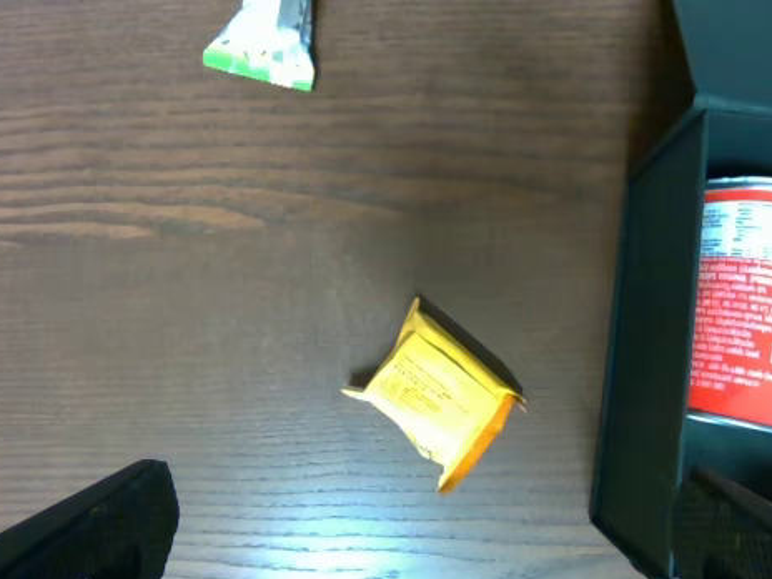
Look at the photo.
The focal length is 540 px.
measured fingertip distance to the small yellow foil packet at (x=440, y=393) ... 15.7 cm
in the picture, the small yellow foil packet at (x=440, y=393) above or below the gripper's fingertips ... above
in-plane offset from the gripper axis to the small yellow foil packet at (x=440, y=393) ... right 1.0 cm, then down 7.8 cm
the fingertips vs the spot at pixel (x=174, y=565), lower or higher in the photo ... higher
